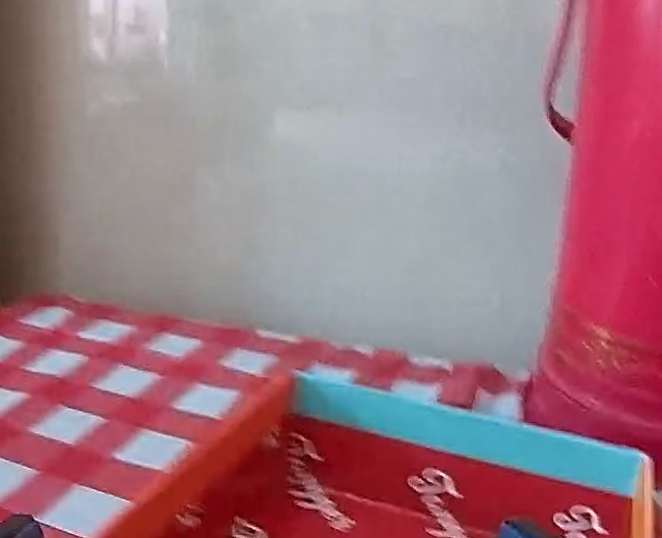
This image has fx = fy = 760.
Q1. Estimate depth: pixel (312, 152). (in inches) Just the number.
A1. 21.8

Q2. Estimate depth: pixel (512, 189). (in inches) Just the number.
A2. 20.4

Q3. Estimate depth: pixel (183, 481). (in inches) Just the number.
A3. 10.7

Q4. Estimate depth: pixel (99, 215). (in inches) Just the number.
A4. 24.4

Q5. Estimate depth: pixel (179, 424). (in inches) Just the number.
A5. 16.4

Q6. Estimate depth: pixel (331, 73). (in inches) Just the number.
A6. 21.1

